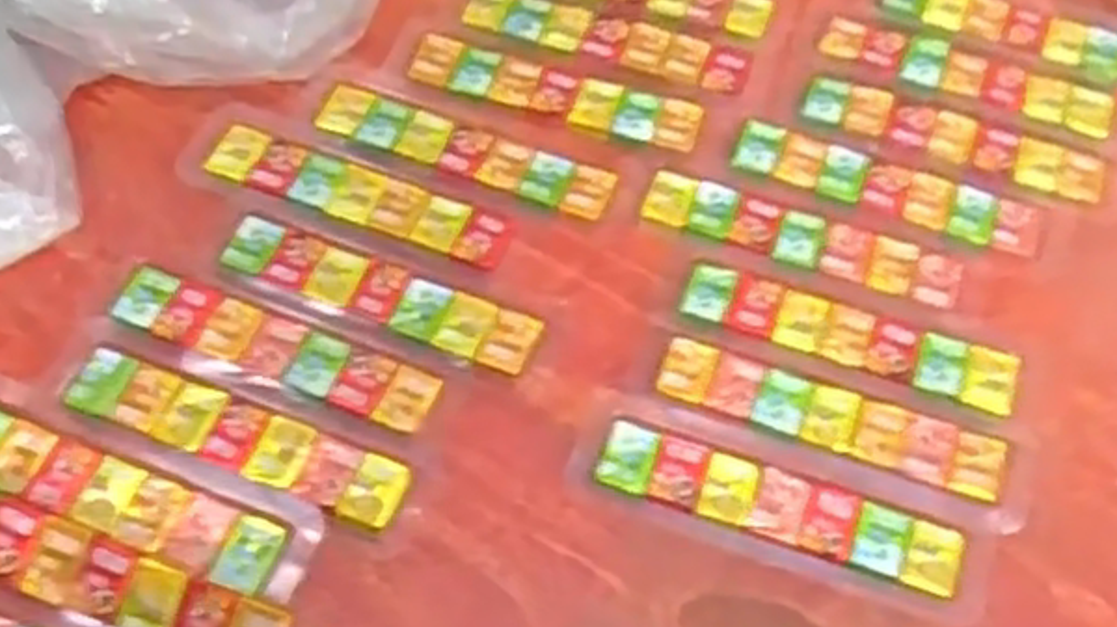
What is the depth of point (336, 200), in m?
0.49
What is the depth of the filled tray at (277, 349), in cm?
45.0
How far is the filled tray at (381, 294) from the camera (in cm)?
46.6
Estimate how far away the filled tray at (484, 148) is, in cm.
50.6
